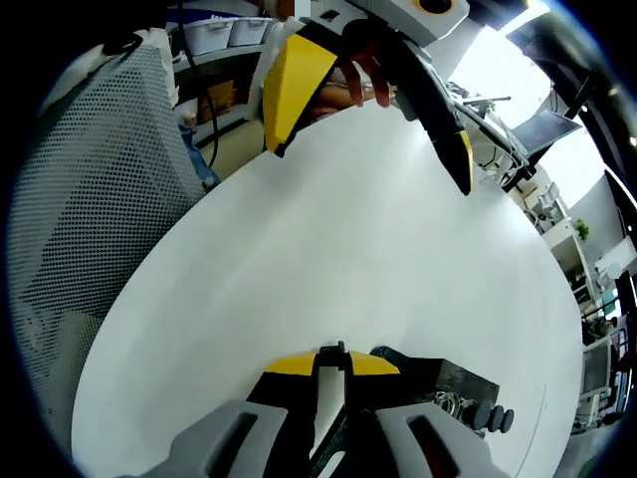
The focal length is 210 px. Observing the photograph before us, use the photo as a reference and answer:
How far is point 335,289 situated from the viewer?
0.153 m

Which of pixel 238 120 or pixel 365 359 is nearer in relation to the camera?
pixel 365 359

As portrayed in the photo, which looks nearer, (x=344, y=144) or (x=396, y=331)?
(x=396, y=331)

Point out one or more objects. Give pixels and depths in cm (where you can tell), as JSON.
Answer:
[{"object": "grey mesh chair", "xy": [95, 188]}, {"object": "small dark rubber stopper", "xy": [335, 349], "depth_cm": 12.2}]

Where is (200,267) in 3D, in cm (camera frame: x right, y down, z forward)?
(-9.2, 1.1, 13.2)

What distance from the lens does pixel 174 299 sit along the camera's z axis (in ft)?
0.380

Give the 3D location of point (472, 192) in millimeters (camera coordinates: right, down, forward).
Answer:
(265, -109, 309)

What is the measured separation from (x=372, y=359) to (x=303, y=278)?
0.254 feet

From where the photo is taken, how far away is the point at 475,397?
0.091 metres

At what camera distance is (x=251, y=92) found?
2.473 feet

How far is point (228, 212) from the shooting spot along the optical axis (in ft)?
0.519

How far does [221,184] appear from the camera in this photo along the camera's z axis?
0.555 ft

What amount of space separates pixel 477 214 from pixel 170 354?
0.409m

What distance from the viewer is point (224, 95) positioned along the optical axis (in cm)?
102.0

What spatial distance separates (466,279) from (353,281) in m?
0.140

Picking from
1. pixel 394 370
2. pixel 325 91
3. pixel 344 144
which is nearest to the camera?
pixel 394 370

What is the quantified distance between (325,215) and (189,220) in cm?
11.8

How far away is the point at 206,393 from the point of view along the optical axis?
0.094 metres
